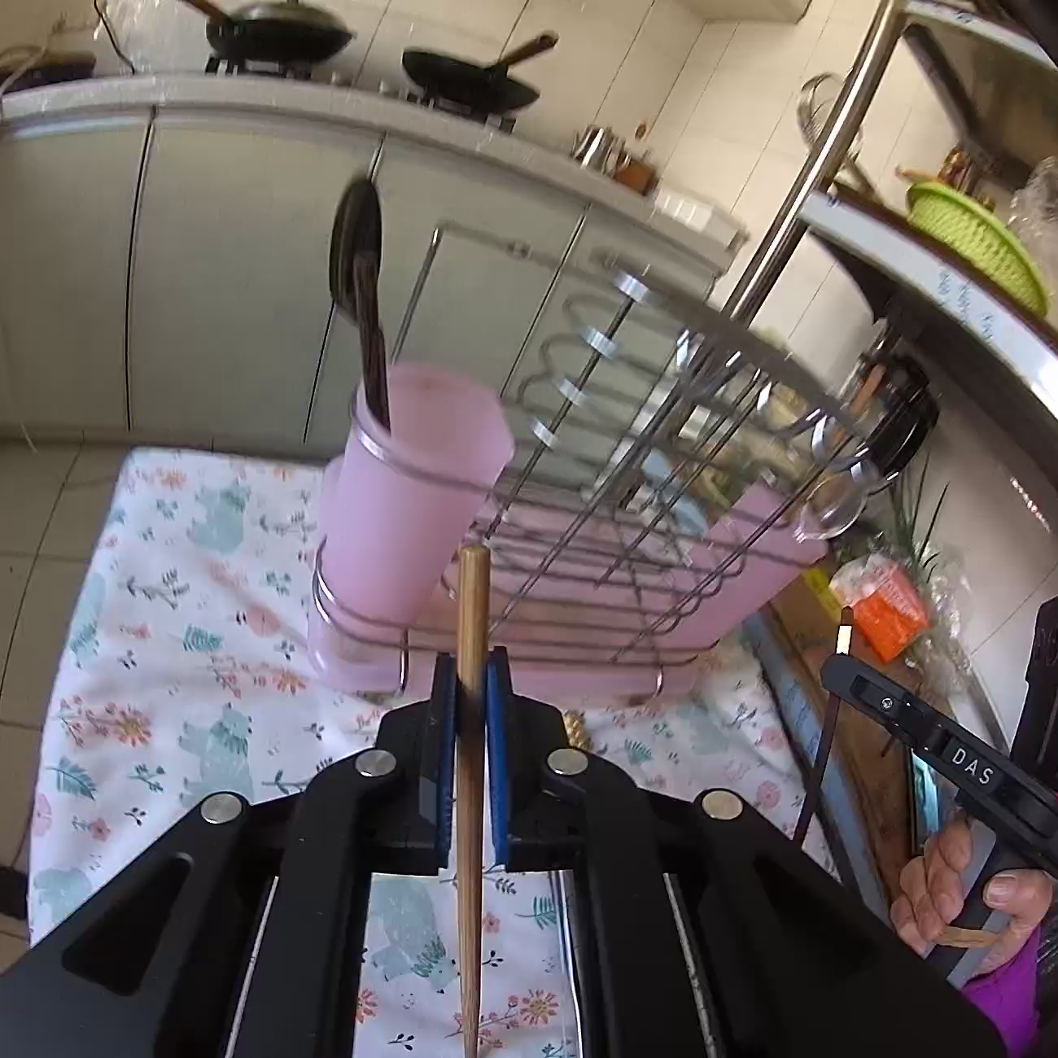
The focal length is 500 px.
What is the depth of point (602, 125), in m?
1.04
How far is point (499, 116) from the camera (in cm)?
78.4
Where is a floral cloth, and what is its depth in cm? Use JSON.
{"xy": [185, 688], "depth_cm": 22.5}
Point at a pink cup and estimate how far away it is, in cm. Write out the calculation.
Location: (398, 526)
Edge pixels: (338, 474), (475, 513)
Span in the image = √((475 - 338)² + (513 - 474)²) = 142 px
Physical span ≈ 5.5 cm
Depth = focal length × physical span / span in the image = 500 × 5.5 / 142 = 19.4 cm
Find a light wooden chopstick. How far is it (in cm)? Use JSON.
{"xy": [470, 861], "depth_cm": 11.5}
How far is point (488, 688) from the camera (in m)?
0.11
